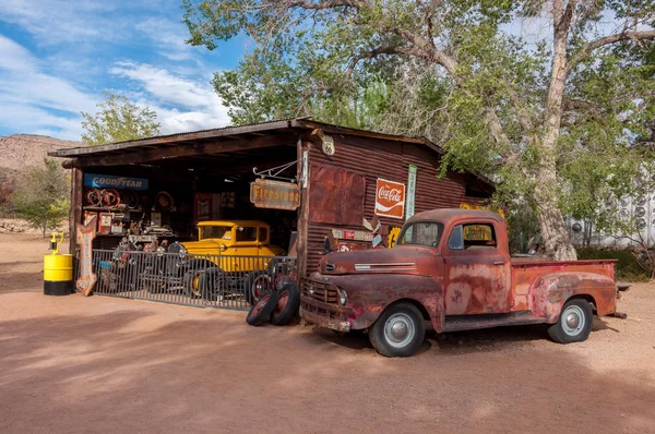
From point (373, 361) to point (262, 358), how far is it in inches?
55.7

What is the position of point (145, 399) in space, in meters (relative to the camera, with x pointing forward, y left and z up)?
(4.79, 1.71, -1.72)

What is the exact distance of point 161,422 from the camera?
4207 millimetres

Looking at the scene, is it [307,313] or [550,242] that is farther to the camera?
[550,242]

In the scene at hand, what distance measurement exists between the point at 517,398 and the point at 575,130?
7709 millimetres

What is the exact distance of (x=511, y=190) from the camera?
35.6ft

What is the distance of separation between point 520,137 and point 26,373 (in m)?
10.9

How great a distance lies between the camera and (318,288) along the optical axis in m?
7.00

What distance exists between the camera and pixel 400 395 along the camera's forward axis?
508 cm

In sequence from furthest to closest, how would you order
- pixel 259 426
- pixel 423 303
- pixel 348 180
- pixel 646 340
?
pixel 348 180, pixel 646 340, pixel 423 303, pixel 259 426

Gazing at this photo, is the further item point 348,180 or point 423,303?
point 348,180

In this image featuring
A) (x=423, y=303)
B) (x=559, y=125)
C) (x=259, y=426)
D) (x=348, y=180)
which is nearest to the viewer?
(x=259, y=426)

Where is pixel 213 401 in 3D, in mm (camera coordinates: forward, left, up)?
(4766, 1066, -1728)

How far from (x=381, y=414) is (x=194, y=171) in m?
12.4

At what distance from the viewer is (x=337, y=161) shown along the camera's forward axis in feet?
32.0

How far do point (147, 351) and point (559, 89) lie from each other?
34.8 feet

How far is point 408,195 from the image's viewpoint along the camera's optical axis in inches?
451

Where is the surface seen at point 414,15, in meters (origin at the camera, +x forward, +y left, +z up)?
(14.54, -2.47, 5.74)

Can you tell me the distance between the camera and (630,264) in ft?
54.5

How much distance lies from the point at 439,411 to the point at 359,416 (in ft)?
2.49

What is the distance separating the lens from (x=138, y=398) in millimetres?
4816

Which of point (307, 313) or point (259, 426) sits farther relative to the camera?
point (307, 313)

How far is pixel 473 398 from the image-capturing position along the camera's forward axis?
504cm
